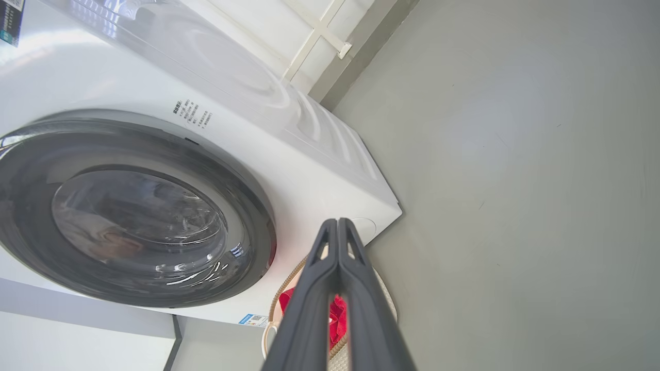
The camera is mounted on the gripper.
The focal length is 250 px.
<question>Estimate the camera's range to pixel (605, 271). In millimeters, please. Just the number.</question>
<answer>278</answer>
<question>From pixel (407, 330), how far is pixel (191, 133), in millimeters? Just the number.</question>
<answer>481</answer>
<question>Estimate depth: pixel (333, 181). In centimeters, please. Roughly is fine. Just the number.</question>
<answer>45</answer>
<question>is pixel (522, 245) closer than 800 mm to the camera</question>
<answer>yes</answer>
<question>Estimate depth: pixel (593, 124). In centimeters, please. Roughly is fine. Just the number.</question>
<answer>35</answer>
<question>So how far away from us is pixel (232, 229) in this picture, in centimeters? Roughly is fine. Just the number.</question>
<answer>46</answer>
